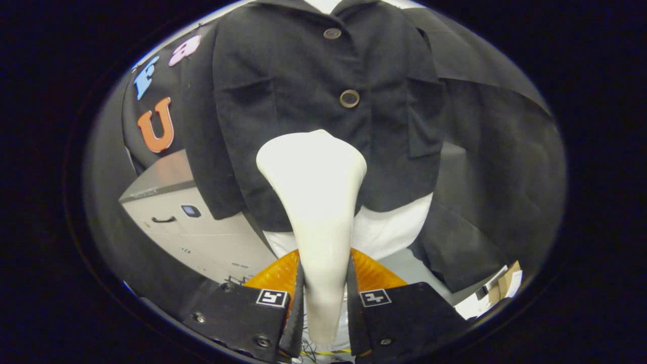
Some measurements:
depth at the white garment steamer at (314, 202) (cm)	11.9
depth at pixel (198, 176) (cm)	17.5
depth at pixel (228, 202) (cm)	21.0
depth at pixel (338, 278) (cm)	9.9
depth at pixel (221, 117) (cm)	13.8
